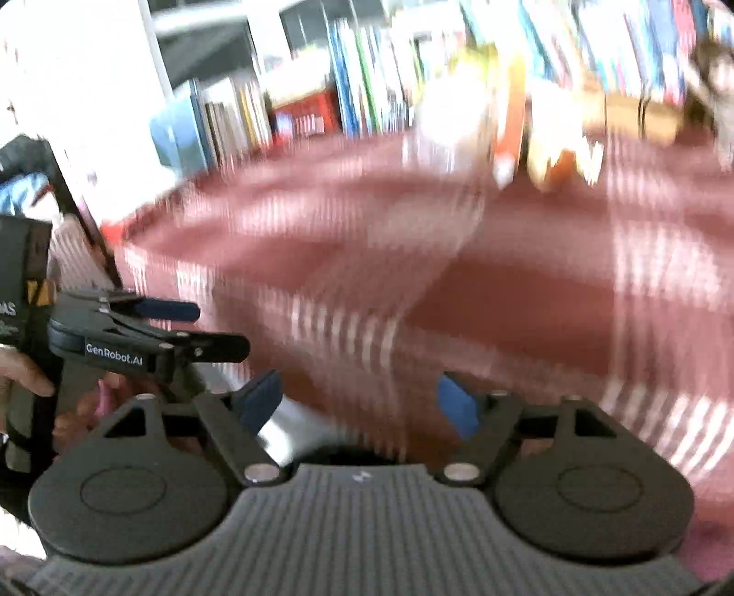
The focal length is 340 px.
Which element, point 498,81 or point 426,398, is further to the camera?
point 498,81

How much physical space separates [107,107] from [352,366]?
3.087ft

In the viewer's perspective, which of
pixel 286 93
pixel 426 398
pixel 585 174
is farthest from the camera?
pixel 286 93

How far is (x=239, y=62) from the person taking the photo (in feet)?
3.031

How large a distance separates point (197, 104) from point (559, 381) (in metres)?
0.848

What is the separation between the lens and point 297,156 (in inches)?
28.00

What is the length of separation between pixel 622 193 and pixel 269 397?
379 millimetres

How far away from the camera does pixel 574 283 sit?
0.633ft

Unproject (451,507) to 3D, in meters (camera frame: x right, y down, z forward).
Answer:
(0.014, 0.035, 0.047)

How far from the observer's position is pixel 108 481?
0.042 meters

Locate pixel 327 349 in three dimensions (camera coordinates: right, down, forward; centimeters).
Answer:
(-2.6, 3.9, 23.9)

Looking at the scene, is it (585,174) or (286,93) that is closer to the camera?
(585,174)

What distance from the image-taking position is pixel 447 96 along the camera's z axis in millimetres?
328

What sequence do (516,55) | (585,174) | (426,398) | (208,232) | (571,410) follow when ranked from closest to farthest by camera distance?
(571,410) → (426,398) → (516,55) → (585,174) → (208,232)

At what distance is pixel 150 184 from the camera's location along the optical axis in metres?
0.756

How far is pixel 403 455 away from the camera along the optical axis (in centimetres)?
27.3

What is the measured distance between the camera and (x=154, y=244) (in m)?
0.450

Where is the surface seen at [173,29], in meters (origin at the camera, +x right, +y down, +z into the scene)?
(-0.580, -0.804, 0.681)

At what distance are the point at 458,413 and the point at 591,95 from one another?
680mm

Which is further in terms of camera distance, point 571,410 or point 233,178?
point 233,178

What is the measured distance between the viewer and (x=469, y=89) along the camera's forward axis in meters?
0.313

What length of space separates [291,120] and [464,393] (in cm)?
93.9

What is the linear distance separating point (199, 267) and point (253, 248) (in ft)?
0.223
